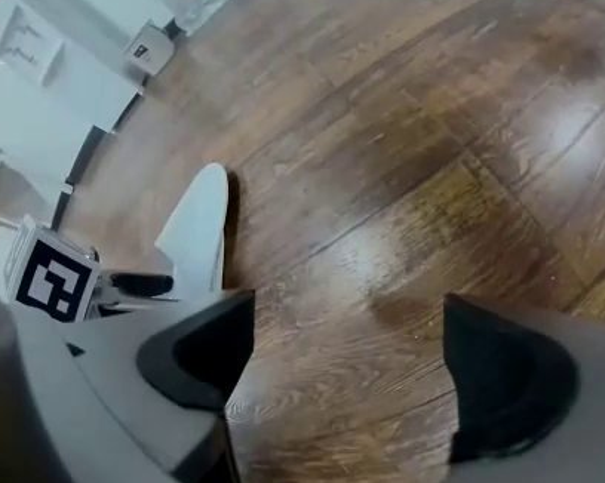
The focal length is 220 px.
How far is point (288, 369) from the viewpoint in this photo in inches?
8.72

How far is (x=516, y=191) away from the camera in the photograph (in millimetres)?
121

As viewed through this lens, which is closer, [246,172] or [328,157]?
[328,157]

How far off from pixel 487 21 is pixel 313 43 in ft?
0.859

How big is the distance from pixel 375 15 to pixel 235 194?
13.44 inches

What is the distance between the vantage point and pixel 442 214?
157mm

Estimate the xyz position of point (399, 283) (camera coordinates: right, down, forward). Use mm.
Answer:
(76, 37, 171)

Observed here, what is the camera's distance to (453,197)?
0.501 feet

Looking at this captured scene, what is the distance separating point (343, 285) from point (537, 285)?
159 mm

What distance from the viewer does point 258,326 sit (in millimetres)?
245

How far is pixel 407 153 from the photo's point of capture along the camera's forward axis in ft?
0.568

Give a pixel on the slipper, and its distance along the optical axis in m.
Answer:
(197, 230), 0.316 m

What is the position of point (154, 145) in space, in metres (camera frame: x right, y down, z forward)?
(-0.366, -0.207, 0.480)

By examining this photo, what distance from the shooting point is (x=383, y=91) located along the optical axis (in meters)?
0.192

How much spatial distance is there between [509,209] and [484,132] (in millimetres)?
72

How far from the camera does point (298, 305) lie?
220mm

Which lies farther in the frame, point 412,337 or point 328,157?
point 328,157

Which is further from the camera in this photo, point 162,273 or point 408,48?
point 162,273
